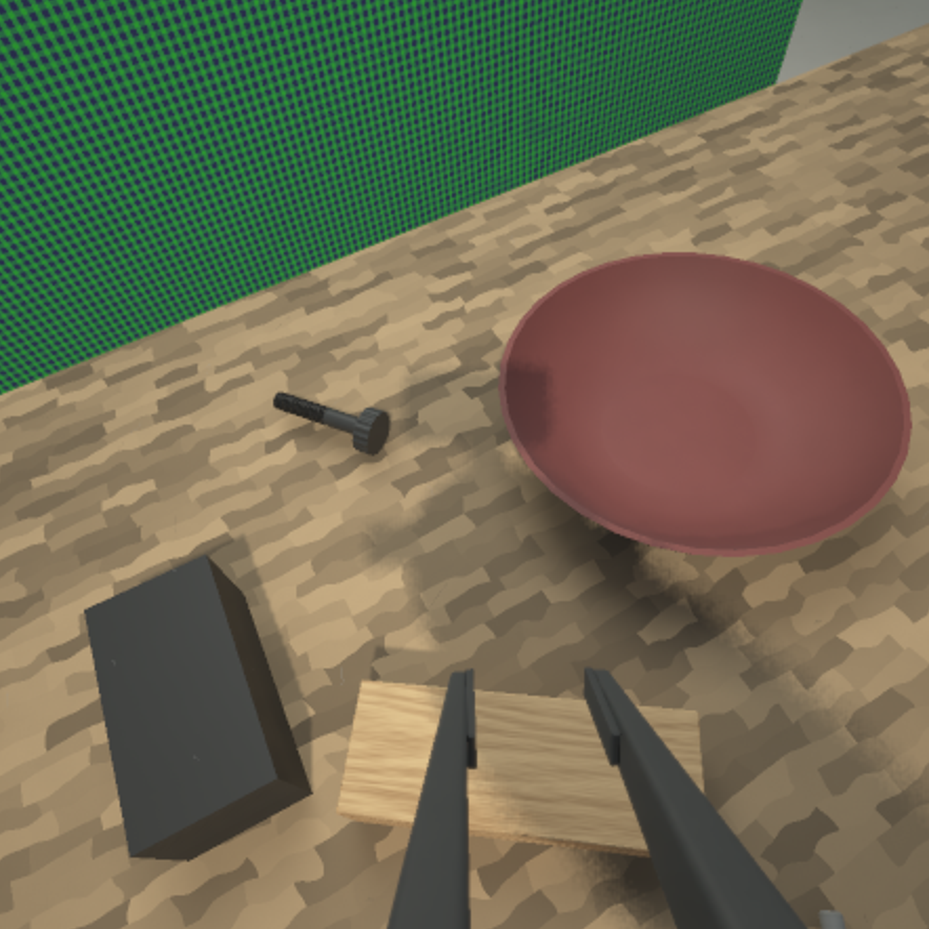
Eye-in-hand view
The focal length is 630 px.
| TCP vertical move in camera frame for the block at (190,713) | down |
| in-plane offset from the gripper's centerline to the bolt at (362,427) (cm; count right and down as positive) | -6.0, -1.9 |
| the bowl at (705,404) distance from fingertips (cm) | 26.9 |
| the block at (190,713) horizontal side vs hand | left |
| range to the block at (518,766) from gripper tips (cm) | 13.4 |
